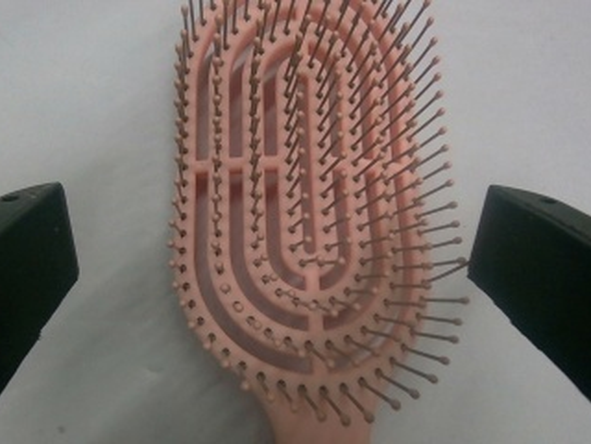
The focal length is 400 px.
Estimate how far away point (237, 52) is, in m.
0.12
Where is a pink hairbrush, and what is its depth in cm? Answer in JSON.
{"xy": [311, 152], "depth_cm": 11.2}
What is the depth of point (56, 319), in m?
0.11
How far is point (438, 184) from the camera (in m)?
0.13
